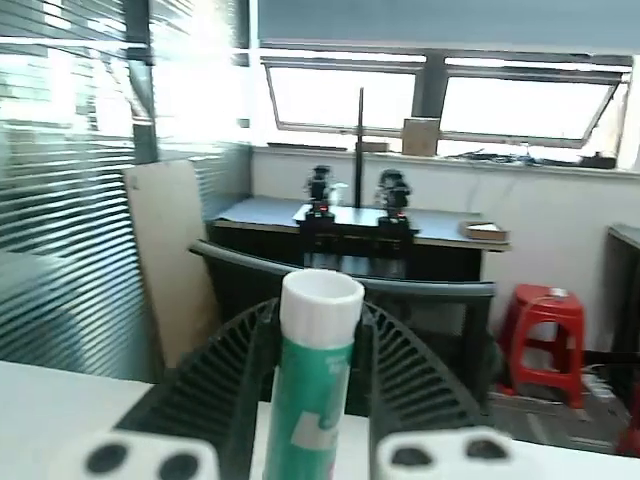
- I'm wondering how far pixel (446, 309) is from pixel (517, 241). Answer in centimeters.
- 156.1 cm
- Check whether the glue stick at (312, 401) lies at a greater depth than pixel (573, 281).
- no
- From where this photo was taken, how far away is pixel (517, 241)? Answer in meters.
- 2.076 m
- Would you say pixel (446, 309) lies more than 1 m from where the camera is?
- no
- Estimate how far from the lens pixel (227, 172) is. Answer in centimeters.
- 183.0 cm
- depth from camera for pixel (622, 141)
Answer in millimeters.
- 1957 mm
